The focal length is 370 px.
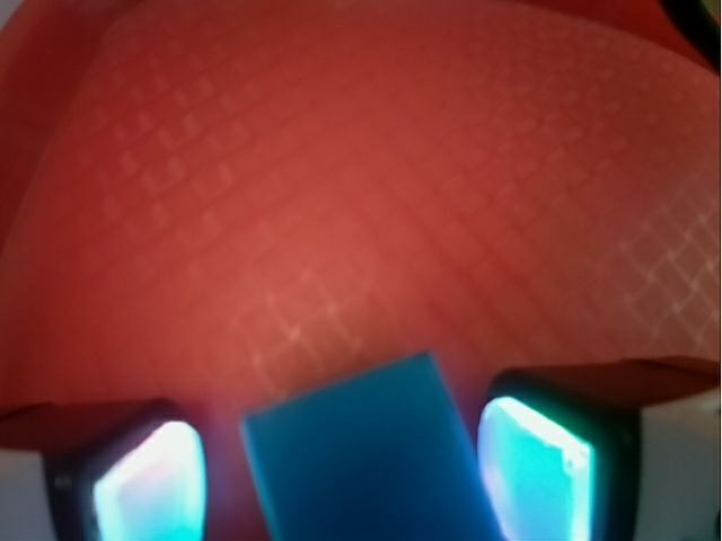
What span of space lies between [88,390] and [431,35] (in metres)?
0.133

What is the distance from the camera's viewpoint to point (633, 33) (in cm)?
11.0

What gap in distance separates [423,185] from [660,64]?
0.320ft

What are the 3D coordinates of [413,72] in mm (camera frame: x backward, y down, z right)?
(-109, -61, 21)

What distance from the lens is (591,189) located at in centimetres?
9.8

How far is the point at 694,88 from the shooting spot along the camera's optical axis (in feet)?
0.349

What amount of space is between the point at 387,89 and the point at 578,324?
0.083 metres

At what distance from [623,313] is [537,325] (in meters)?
0.025

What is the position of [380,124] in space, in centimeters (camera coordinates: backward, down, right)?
(-10.5, -4.3, 1.1)

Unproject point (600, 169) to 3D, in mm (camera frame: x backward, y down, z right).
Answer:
(-98, -29, 71)

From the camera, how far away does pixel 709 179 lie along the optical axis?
0.325 ft

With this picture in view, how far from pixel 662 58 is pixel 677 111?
22mm

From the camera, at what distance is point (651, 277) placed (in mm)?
94

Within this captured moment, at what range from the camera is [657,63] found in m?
0.109

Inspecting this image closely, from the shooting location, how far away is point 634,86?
10.7 centimetres

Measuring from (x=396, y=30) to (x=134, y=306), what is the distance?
109 mm

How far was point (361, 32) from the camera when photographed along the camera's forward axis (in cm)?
11.4

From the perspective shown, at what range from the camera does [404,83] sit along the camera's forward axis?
10.8 cm
